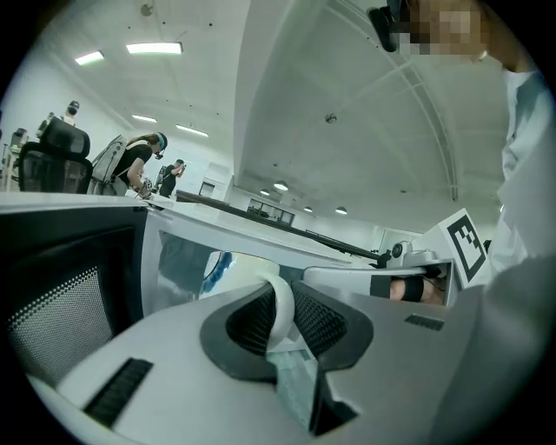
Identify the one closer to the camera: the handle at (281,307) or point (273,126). handle at (281,307)
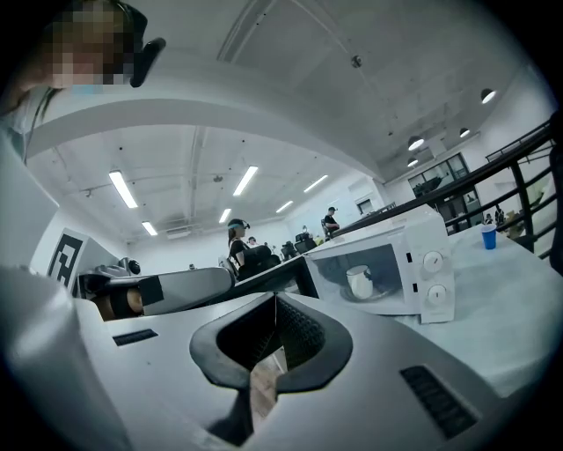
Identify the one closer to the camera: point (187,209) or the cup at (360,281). cup at (360,281)
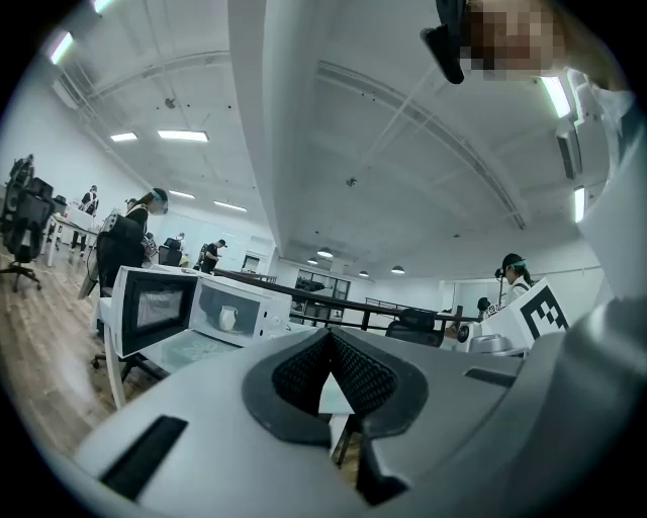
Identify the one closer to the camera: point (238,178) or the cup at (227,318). cup at (227,318)
